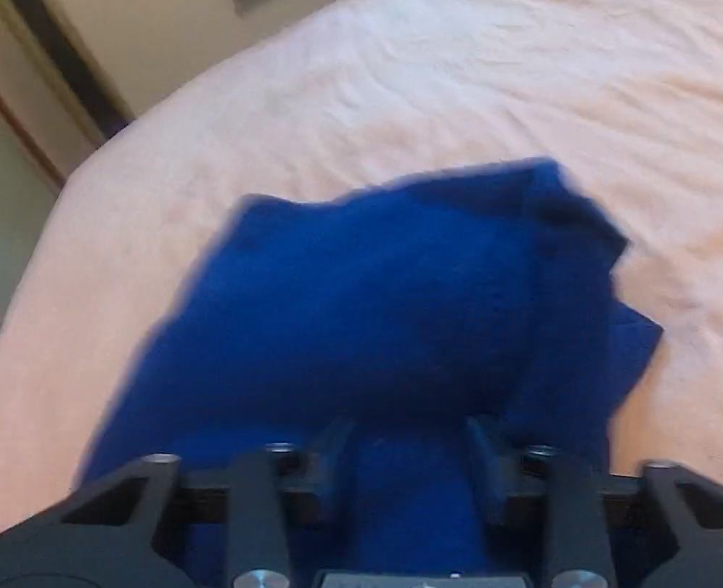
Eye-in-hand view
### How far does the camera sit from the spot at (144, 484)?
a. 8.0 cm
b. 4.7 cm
a

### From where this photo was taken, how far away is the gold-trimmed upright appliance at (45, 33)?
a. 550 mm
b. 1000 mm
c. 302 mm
b

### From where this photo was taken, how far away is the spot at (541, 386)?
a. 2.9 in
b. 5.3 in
b

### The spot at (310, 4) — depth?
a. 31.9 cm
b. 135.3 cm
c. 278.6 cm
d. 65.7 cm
b

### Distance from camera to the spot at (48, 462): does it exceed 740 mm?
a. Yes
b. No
b

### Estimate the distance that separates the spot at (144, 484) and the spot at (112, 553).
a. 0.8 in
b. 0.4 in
a

